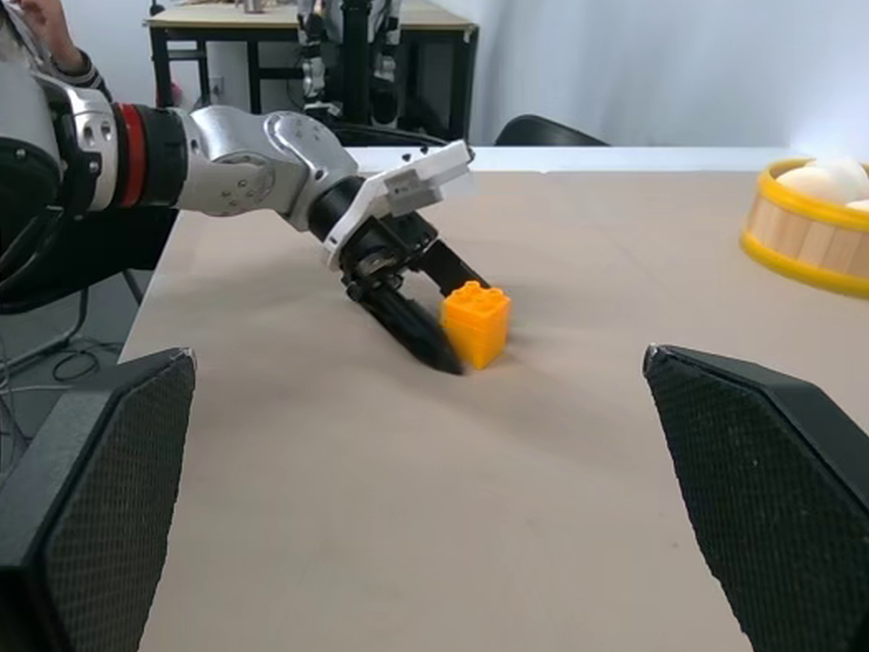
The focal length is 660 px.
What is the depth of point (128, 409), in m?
0.074
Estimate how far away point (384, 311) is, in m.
0.390
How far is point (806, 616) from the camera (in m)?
0.066
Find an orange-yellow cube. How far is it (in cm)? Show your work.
Location: (475, 313)
Edge pixels: (451, 294), (504, 347)
Apparent span = √((504 - 451)² + (347 - 294)²) = 75 px
Actual span ≈ 4.5 cm
Distance from the camera = focal length × actual span / apparent span = 660 × 4.5 / 75 = 39.6 cm
